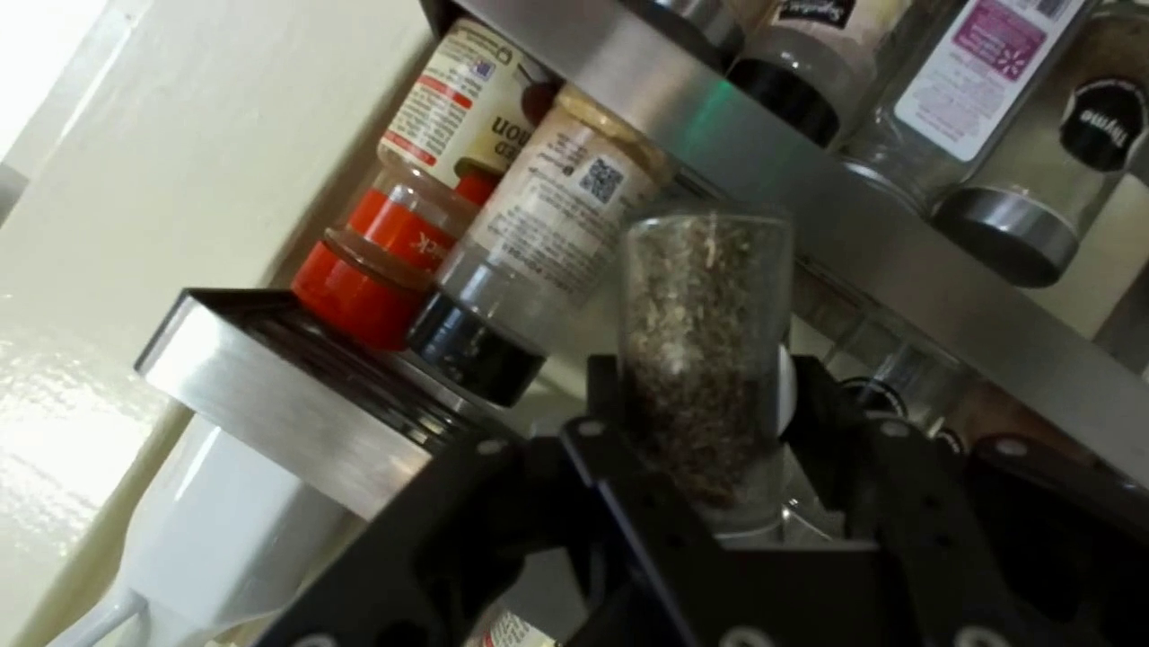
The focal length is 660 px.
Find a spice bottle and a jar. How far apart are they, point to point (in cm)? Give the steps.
Spice bottle: at (521, 272), depth ≈ 19.2 cm
Jar: at (916, 146), depth ≈ 21.5 cm
Difference across the image ≈ 13.4 cm
Depth difference = 21.5 − 19.2 = 2.3 cm
Straight-line distance = √(difference across the image² + depth difference²) = √(13.4² + 2.3²) = 13.6 cm
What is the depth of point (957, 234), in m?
0.232
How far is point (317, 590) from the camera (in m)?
0.085
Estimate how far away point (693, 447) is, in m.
0.151
